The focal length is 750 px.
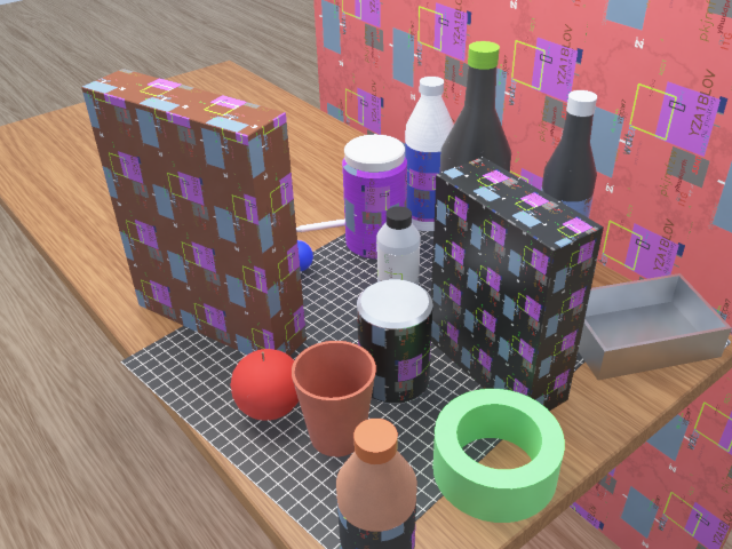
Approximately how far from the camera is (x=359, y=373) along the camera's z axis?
0.714 metres

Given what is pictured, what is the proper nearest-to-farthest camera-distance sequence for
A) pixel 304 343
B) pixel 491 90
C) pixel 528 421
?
pixel 528 421
pixel 491 90
pixel 304 343

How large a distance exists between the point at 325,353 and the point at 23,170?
2.360ft

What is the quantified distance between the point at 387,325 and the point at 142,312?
1.131 ft

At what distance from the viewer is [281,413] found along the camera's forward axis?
2.391 feet

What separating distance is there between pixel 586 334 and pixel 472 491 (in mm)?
247

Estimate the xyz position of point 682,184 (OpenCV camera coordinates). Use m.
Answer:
(0.456, -0.129, 1.073)

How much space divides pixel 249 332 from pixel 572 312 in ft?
1.103

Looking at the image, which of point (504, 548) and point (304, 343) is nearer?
point (504, 548)

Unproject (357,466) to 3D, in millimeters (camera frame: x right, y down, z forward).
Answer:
(-6, 134, 521)

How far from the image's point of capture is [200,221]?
2.438 feet

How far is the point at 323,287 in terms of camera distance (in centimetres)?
92.2

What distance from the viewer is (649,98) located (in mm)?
1060

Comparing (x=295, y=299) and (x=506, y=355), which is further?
(x=295, y=299)

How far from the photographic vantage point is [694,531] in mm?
1333

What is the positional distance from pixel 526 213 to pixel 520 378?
0.165m

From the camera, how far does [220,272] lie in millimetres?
772

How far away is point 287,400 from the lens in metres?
0.722

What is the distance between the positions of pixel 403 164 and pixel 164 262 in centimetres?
30.6

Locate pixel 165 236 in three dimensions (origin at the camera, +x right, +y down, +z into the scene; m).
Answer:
(-0.212, -0.040, 0.791)

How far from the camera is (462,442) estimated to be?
0.713m

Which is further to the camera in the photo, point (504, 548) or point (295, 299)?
point (295, 299)

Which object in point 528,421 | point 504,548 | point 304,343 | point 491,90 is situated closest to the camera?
point 504,548
